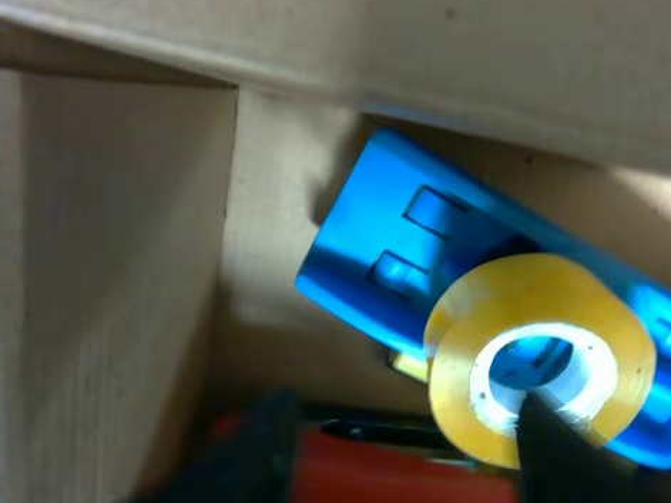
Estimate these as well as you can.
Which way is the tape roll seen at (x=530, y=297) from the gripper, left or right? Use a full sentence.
Relative to my fingers, the tape roll seen at (x=530, y=297) is on my right.

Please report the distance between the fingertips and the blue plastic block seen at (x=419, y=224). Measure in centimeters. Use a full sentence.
The separation between the fingertips and the blue plastic block seen at (x=419, y=224) measures 5.4 cm.

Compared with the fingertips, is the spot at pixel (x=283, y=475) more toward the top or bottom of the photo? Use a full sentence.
The spot at pixel (x=283, y=475) is closer to the bottom edge than the fingertips.

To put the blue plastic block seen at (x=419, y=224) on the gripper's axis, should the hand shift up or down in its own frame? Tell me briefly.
You'd move up.

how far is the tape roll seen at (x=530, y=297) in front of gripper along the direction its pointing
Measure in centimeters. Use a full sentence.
The forward distance from the fingertips along the tool axis to the tape roll seen at (x=530, y=297) is 2.0 cm.

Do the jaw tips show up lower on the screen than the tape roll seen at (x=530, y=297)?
Yes.

